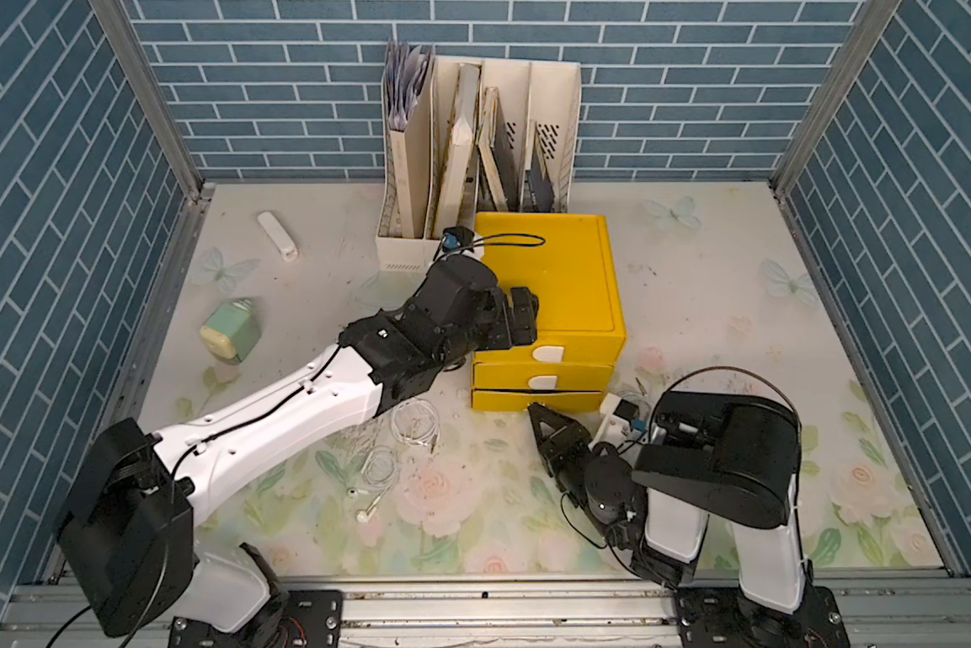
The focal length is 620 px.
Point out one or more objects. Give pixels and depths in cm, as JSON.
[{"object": "white rectangular small device", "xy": [287, 249], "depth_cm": 109.5}]
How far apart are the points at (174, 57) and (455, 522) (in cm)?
86.7
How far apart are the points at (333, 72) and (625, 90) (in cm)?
52.0
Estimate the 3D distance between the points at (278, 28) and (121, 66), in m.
0.272
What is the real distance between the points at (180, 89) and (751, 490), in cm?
106.8
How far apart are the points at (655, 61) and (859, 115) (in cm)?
35.7
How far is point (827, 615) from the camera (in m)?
0.756
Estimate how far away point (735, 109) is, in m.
1.139
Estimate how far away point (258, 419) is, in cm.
47.9
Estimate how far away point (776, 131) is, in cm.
118.2
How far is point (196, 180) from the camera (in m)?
1.250
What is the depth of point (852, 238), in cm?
105.8
